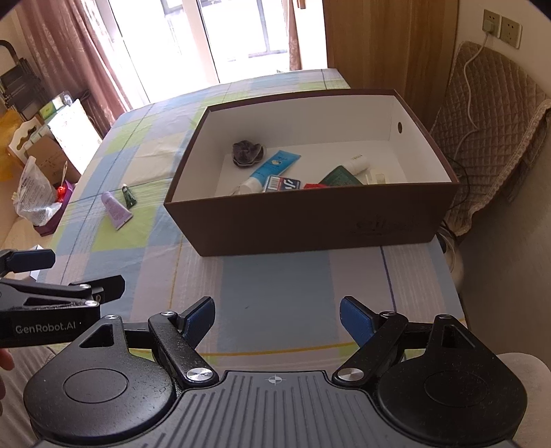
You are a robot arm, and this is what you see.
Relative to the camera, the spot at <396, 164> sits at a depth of 42.0 centimeters.
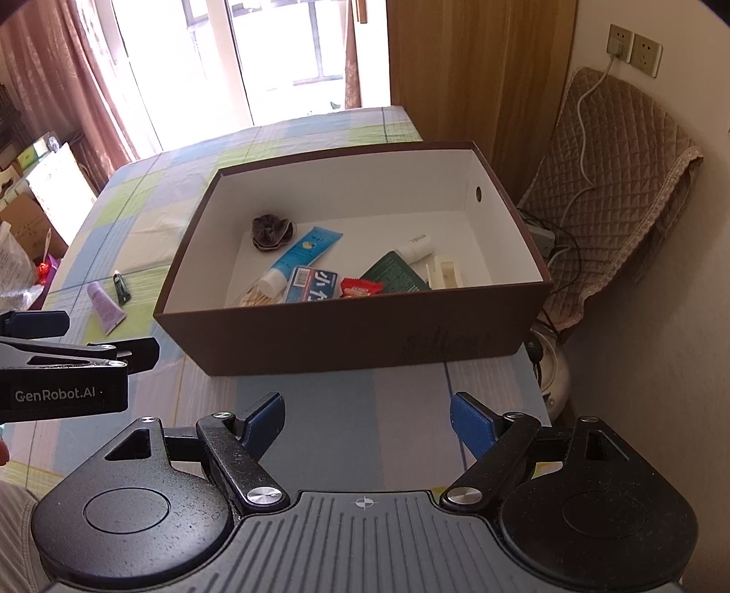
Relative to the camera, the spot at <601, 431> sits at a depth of 7.4 centimeters.
